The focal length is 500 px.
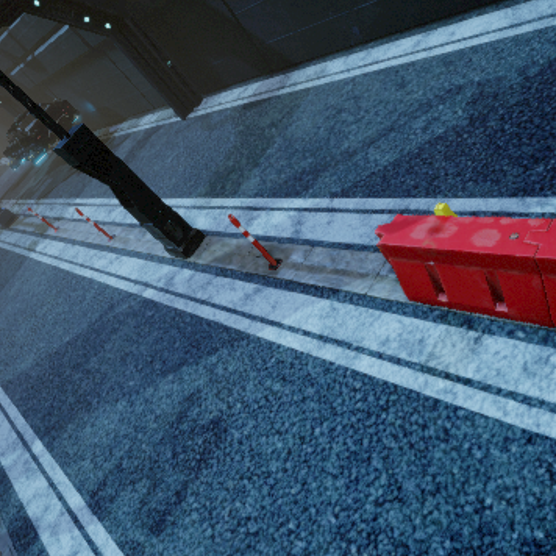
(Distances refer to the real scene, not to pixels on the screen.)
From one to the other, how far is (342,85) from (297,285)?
4487mm

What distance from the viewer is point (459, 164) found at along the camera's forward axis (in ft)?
19.1

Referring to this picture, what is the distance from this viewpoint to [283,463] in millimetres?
4642

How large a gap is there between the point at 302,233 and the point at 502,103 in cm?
287

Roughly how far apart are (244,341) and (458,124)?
3.77m

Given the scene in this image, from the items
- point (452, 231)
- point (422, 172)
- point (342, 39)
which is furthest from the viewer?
point (342, 39)

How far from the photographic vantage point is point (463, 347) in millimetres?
4269

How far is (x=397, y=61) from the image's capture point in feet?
27.3

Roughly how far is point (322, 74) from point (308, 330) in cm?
620

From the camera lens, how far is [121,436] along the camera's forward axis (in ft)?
21.4

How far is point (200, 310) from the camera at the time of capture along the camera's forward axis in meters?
7.29

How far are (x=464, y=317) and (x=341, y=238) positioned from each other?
2.25 meters

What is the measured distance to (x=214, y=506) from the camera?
4810 mm

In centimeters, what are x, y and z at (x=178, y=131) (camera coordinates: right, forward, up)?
(-254, 1334, 369)

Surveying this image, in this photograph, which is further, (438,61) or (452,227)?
(438,61)

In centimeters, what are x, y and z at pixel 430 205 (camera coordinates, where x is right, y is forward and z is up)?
(172, 568, 79)

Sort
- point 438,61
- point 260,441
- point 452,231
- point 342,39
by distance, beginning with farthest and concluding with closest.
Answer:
point 342,39, point 438,61, point 260,441, point 452,231

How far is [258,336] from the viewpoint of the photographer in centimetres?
608

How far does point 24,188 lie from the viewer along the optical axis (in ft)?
73.1

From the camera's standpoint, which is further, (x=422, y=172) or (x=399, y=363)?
(x=422, y=172)

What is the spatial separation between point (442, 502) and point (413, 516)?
0.25m

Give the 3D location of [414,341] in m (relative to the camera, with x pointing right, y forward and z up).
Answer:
(1.28, 4.62, -0.61)

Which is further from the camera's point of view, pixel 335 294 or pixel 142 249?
pixel 142 249
